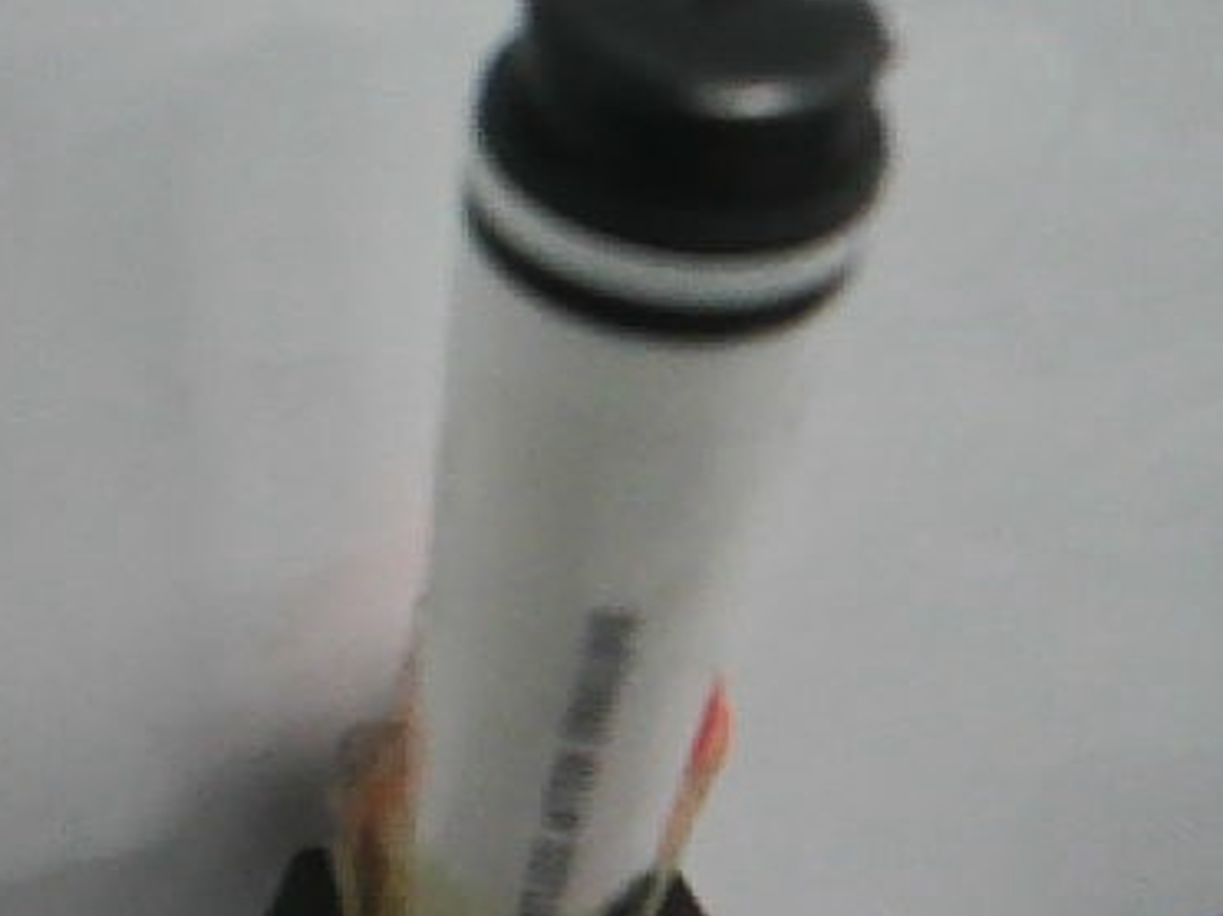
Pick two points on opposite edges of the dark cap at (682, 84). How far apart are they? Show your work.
Actual span ~ 1.3 cm
Edges: (486, 78), (872, 90)
Span in the image = sqrt((872 - 486)**2 + (90 - 78)**2) = 386 px
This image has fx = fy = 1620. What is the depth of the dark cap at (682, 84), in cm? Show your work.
Distance = focal length * actual span / span in the image = 1620 * 1.3 / 386 = 5.5 cm
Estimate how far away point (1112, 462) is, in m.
0.136
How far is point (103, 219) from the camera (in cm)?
8.5
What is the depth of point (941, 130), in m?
0.102
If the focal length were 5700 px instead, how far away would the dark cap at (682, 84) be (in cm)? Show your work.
Distance = focal length * actual span / span in the image = 5700 * 1.3 / 386 = 19.2 cm
